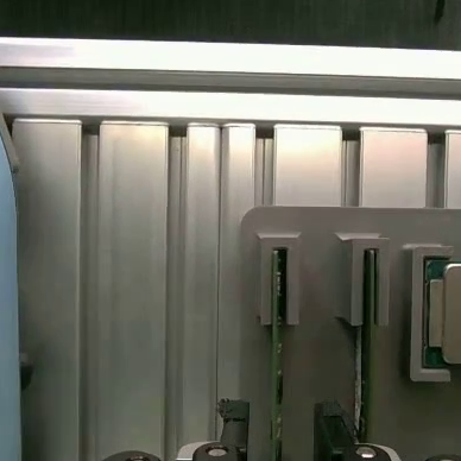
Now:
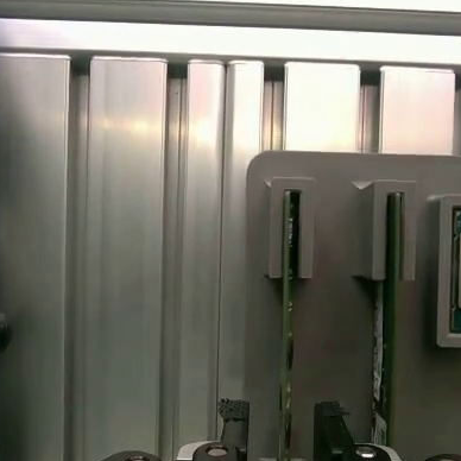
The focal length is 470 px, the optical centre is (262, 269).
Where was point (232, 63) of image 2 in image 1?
[226, 126]
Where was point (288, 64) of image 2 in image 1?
[276, 126]
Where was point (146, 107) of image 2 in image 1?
[150, 165]
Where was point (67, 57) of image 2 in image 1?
[78, 122]
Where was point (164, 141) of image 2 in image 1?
[167, 195]
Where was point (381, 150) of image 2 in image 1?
[361, 202]
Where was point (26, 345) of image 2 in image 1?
[45, 380]
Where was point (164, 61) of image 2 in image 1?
[165, 124]
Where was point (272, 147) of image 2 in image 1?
[264, 198]
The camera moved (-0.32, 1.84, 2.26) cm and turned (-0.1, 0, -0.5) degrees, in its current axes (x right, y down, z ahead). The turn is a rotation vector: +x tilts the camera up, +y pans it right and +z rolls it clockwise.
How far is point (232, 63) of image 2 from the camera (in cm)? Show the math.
In image 1: (226, 126)
Lens distortion: small
Corrected for the turn = (226, 126) rotated by (0.1, 0, 0.5) degrees = (227, 125)
Disparity in y = 125 - 63 = 62 px
Pixels from centre = 125 - 269 = -144 px
Depth = (focal length * move down - pixels from centre * move ahead) / disparity = (470 * 1.84 - (-144) * 2.26) / 62 = (864.8 - (-325.44)) / 62 = 1190.24 / 62 = 19.2 cm
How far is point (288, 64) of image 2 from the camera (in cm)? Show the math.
In image 1: (276, 126)
Lens distortion: small
Corrected for the turn = (276, 126) rotated by (0.1, 0, 0.5) degrees = (277, 125)
Disparity in y = 125 - 64 = 61 px
Pixels from centre = 125 - 269 = -144 px
Depth = (focal length * move down - pixels from centre * move ahead) / disparity = (470 * 1.84 - (-144) * 2.26) / 61 = (864.8 - (-325.44)) / 61 = 1190.24 / 61 = 19.5 cm
